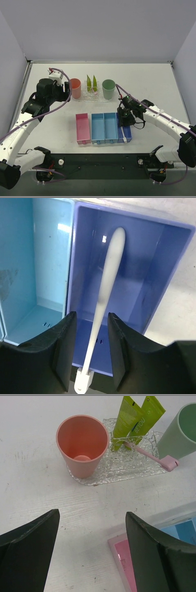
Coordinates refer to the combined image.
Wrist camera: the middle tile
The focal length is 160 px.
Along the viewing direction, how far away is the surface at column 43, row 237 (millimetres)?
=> 188
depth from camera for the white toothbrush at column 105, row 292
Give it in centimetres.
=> 16.7
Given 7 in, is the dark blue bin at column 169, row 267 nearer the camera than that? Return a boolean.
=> true
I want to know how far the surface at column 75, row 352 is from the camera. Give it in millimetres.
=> 196
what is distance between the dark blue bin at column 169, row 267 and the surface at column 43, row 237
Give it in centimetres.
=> 14.5
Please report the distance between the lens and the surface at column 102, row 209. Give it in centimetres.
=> 9.7
